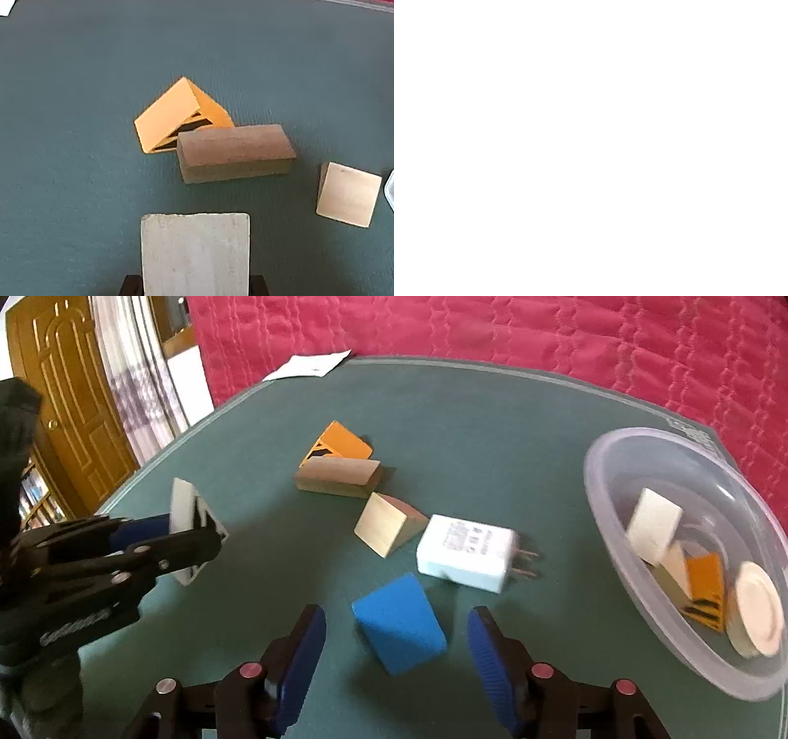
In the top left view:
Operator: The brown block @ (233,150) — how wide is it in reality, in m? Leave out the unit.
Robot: 0.029
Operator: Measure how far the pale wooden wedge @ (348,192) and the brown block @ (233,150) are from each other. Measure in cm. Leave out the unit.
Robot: 6.2
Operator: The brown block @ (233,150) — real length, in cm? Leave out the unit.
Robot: 6.1
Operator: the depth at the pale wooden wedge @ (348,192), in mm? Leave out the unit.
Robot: 187
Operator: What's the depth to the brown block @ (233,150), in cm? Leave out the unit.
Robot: 19.9
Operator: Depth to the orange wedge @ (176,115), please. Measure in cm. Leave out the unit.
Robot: 20.7
